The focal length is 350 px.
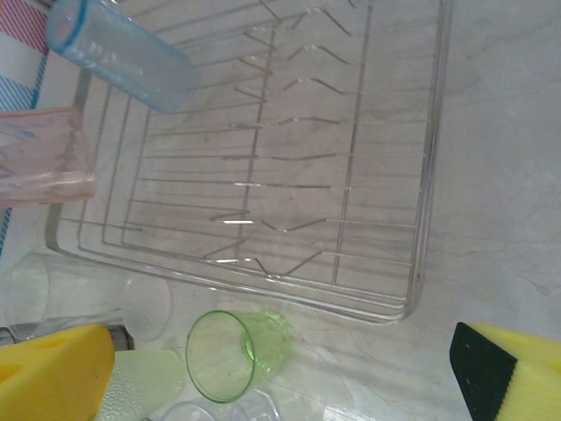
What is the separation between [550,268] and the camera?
0.814 feet

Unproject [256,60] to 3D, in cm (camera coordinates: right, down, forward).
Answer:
(-2.5, -18.6, 42.4)

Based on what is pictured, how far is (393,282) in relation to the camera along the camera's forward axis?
0.301 m

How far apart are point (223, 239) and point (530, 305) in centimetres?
29.3

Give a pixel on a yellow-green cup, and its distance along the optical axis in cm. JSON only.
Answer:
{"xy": [145, 381], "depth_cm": 34.9}

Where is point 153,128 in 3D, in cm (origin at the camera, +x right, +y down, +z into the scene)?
(-17.9, -12.1, 50.0)

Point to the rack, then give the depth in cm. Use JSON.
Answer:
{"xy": [429, 174], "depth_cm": 30.0}

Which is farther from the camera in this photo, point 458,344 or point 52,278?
point 52,278

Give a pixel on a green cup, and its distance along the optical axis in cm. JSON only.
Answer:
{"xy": [236, 351], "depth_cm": 35.9}

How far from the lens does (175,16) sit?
0.522 metres

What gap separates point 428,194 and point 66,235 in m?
0.554

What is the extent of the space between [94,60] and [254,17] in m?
0.203

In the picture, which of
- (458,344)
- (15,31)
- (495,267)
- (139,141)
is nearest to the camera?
(458,344)

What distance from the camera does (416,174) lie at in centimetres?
30.6

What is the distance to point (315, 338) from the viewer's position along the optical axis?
32.7cm

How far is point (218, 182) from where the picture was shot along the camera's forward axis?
418mm

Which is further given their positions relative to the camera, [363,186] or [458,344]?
[363,186]

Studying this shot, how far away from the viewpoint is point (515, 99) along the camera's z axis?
0.278 meters

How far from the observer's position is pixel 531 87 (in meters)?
0.273

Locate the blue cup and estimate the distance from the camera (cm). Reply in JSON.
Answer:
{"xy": [118, 45], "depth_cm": 36.6}

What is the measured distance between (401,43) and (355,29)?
2.21 inches
